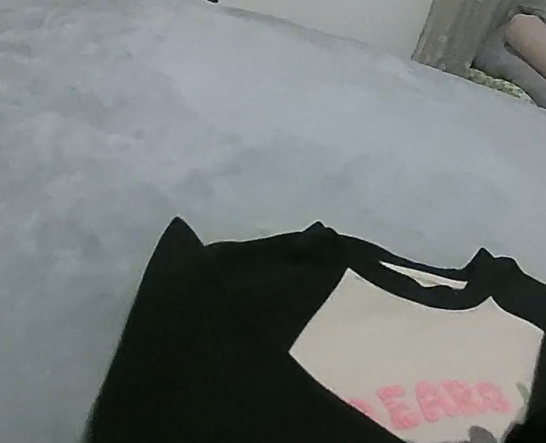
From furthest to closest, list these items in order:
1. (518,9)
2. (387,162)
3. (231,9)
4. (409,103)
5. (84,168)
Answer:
(518,9)
(231,9)
(409,103)
(387,162)
(84,168)

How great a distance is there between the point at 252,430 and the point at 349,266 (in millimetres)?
166

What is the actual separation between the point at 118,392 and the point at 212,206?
19.5 centimetres

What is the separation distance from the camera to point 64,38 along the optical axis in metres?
0.73

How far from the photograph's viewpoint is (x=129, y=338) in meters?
0.25

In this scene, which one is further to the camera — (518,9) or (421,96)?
(518,9)

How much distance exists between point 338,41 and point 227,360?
3.826 feet

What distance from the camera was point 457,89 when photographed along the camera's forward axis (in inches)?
48.53

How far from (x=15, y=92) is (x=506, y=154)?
26.80 inches

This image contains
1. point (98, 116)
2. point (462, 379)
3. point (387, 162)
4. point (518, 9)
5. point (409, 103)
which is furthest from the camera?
point (518, 9)

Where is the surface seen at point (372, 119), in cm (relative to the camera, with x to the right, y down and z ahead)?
(12.7, -13.5, 74.7)

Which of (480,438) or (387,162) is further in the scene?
(387,162)

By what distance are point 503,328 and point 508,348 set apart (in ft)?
0.07

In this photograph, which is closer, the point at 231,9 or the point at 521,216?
the point at 521,216

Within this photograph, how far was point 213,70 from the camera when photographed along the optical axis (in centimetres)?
74.0

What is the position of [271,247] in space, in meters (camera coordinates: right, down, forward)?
(-0.001, 0.016, 0.351)

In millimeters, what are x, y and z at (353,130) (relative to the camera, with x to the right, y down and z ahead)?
(93, -108, 672)

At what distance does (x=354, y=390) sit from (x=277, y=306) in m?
0.06

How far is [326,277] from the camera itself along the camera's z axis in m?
0.34

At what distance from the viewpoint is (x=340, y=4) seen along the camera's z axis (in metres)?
2.34

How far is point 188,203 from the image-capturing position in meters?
0.39

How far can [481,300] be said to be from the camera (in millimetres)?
387

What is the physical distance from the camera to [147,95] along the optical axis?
584 mm
